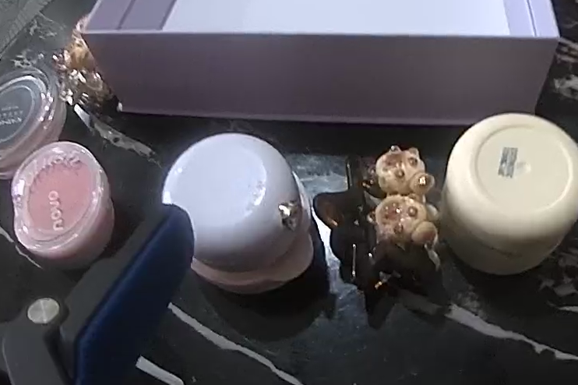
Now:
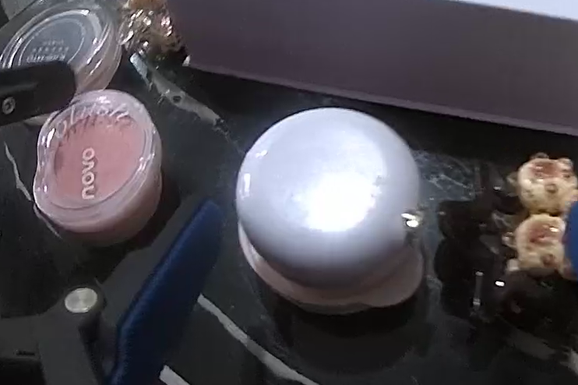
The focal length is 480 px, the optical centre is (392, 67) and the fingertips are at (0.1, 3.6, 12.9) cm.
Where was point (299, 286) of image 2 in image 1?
[220, 271]
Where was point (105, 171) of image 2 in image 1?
[68, 207]
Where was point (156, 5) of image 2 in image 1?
[87, 64]
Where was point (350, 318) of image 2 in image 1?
[268, 295]
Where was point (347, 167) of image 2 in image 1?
[236, 178]
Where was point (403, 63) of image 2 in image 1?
[287, 87]
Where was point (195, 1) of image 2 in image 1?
[117, 60]
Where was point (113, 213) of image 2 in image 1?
[77, 239]
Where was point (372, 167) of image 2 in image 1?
[255, 175]
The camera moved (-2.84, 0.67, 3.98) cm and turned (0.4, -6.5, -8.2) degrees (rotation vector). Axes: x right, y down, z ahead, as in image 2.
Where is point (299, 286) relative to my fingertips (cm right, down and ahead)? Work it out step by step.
Same point in image 1: (220, 271)
Lens distortion: too large to triangulate
Depth by eye: about 12.0 cm
Right of the camera: about -2.6 cm
Down from the camera: about 6.0 cm
Offset = (right, down, depth) - fingertips = (-2.6, 6.0, 12.0) - (0.1, 3.6, 12.9) = (-2.7, 2.4, -0.9) cm
Would the fingertips close on that exact spot? no
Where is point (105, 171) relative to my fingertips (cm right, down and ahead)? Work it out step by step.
Same point in image 1: (68, 207)
Lens distortion: too large to triangulate
Depth by eye: about 13.8 cm
Right of the camera: about -9.7 cm
Down from the camera: about 3.5 cm
Offset = (right, down, depth) - fingertips = (-9.7, 3.5, 13.8) - (0.1, 3.6, 12.9) = (-9.8, -0.1, 0.9) cm
Would the fingertips close on that exact spot? no
